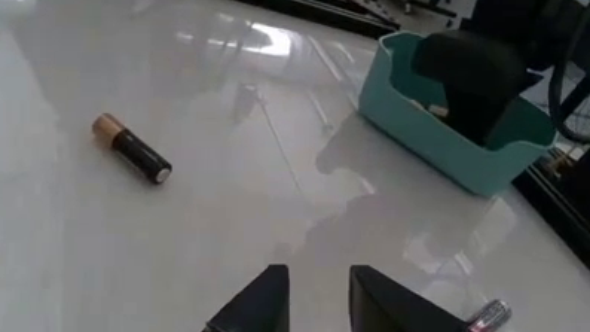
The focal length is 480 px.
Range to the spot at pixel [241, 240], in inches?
approx. 9.7 in
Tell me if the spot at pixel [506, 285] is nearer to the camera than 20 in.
yes
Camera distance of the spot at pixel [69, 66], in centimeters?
approx. 30.7 cm
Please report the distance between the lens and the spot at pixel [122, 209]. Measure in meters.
approx. 0.230 m
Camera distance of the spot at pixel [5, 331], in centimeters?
approx. 16.1 cm
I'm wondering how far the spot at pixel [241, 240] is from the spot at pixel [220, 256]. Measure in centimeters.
approx. 1.8 cm
